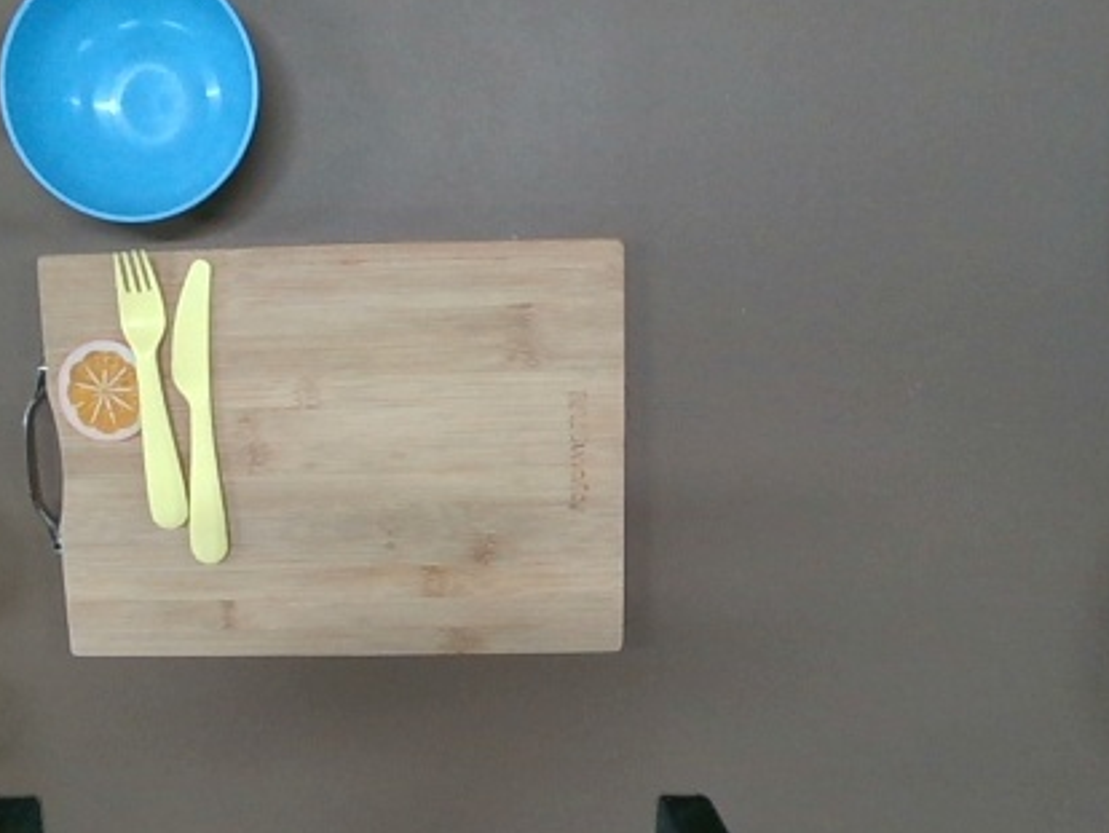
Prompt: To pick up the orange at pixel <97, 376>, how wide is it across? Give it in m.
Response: I'd say 0.045 m.

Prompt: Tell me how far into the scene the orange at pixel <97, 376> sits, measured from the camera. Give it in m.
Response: Close to 0.588 m.

